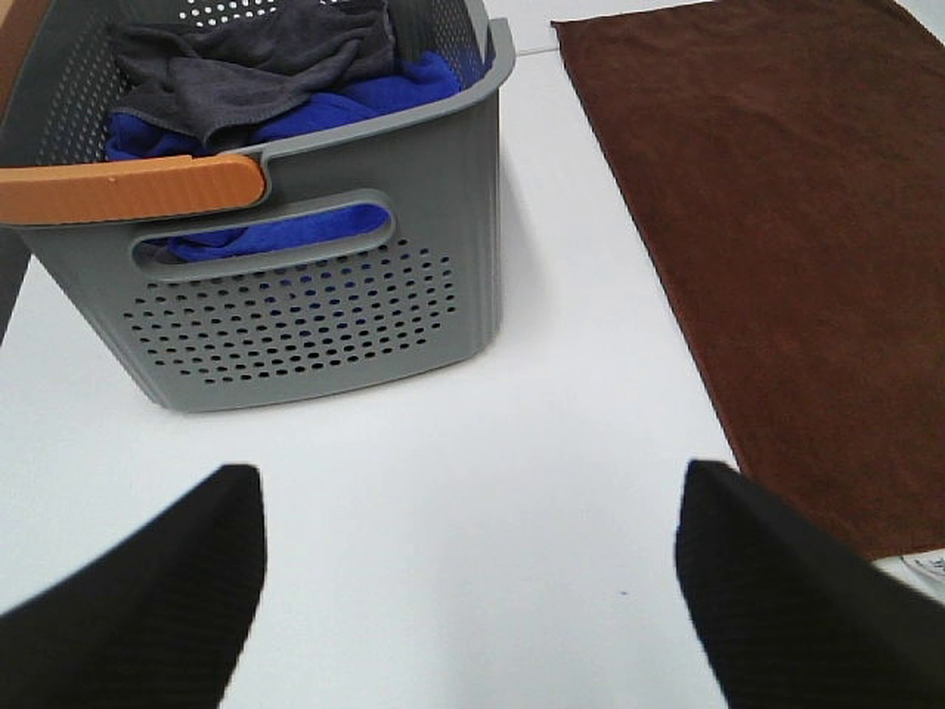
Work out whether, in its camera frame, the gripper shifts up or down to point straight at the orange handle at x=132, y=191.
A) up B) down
A)
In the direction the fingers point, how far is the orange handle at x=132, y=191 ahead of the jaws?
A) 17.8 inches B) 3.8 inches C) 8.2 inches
C)
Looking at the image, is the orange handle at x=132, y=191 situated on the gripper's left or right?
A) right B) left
B)
